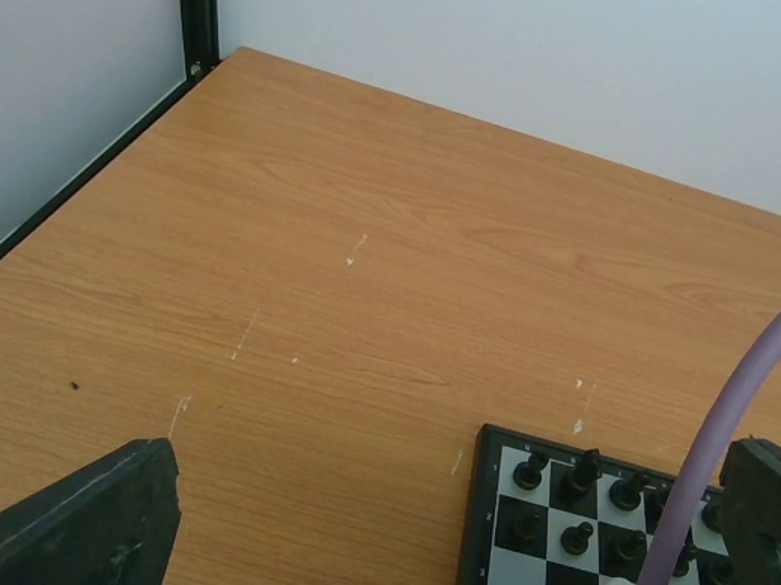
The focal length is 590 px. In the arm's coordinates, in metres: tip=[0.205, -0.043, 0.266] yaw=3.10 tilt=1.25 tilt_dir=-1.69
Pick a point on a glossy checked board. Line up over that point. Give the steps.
Glossy checked board: at (550, 534)
Where the gripper would land: below the picture
Offset right in the picture ≈ 0.121 m
Offset up in the picture ≈ 0.096 m
Picture right, in the arm's axes = (cos(yaw), sin(yaw)) = (cos(3.10), sin(3.10)) = (-0.999, 0.042)
Picture up, in the arm's axes = (-sin(yaw), cos(yaw)) = (-0.042, -0.999)
Move = offset right × picture right + offset up × picture up = 0.121 × (-0.999, 0.042) + 0.096 × (-0.042, -0.999) = (-0.125, -0.091) m
Target = tip + move = (0.205, -0.043) + (-0.125, -0.091) = (0.080, -0.134) m
Length of the move = √((-0.125)² + (-0.091)²) = 0.155 m
Lined up already (within 0.02 m)? 0.155 ≥ 0.02, so no
